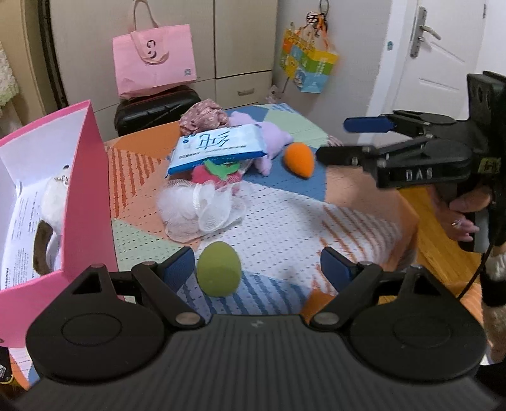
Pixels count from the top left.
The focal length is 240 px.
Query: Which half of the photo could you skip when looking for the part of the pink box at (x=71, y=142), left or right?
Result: Right.
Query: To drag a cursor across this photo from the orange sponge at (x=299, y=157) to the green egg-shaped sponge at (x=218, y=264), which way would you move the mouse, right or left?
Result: Left.
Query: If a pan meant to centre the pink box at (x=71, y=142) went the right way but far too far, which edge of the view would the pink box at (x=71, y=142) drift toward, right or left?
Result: Right.
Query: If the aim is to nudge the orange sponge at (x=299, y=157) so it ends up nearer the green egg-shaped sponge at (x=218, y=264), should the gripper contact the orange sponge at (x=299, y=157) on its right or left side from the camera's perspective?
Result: Right.
